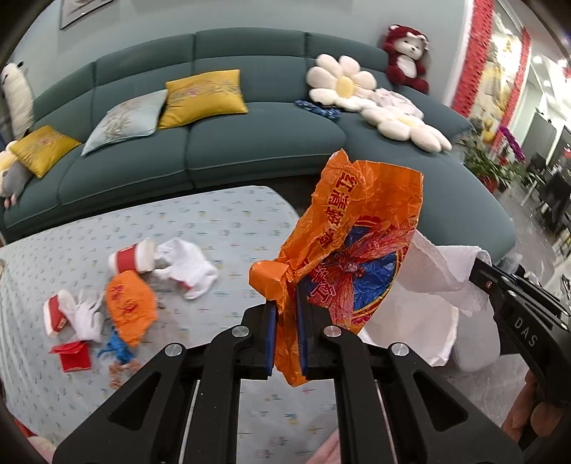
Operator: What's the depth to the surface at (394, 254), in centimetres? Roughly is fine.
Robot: Looks like 12 cm.
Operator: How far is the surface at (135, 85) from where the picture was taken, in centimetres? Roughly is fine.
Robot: About 85 cm from the camera.
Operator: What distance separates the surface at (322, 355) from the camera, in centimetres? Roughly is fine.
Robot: 7 cm from the camera.
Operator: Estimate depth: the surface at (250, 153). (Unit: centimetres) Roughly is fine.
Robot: That's 81 cm.
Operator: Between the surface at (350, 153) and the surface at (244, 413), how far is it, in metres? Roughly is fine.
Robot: I'd say 0.95 m.
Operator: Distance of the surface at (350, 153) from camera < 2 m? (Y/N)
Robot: Y
